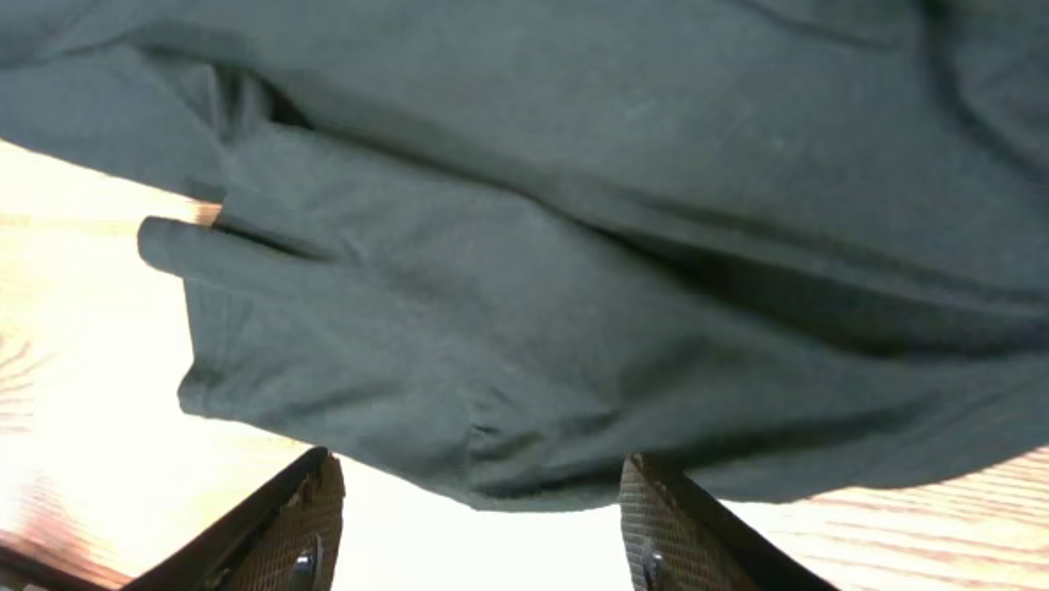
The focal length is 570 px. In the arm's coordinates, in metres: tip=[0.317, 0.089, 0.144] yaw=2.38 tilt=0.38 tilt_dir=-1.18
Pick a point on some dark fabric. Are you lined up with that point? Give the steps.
Dark fabric: at (632, 193)
Where the gripper would land: (611, 261)
Offset right in the image ≈ 0.006 m
Offset up in the image ≈ 0.027 m
Image right, in the arm's axes = (cos(yaw), sin(yaw)) = (cos(2.38), sin(2.38)) = (-0.724, 0.690)
Image up, in the arm's axes = (-sin(yaw), cos(yaw)) = (-0.690, -0.724)
Move = offset right × image right + offset up × image up = 0.006 × (-0.724, 0.690) + 0.027 × (-0.690, -0.724) = (-0.023, -0.015) m
New position = tip + move = (0.317, 0.089) + (-0.023, -0.015) = (0.294, 0.074) m
Distance to move = √((-0.023)² + (-0.015)²) = 0.027 m
Lined up (within 0.02 m)? 0.027 ≥ 0.02, so no
